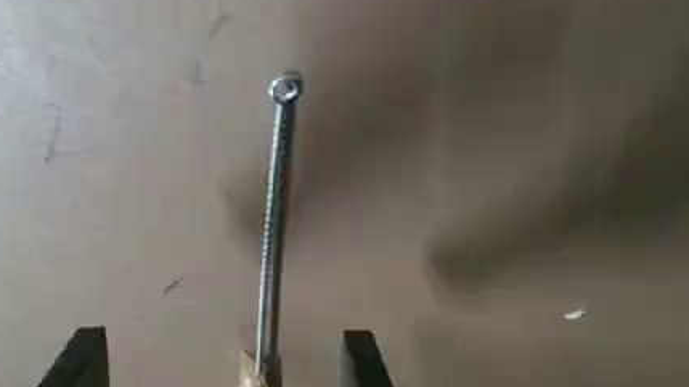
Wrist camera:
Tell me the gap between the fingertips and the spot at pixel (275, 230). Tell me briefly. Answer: 33 mm, roughly.
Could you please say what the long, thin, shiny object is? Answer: A metal rod with a ring-like end
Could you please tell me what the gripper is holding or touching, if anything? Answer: The gripper's jaws look open and do not appear to be holding anything.
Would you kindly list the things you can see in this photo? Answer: Metal rod, tan piece, two black gripper jaws, small white speck
